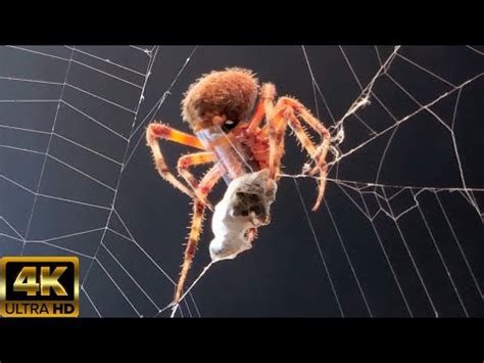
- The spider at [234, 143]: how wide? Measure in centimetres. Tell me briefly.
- In reality, the spider at [234, 143] is 2.5 cm wide.
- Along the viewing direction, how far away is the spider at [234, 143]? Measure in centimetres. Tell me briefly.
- The spider at [234, 143] has a depth from the camera of 14.3 cm.
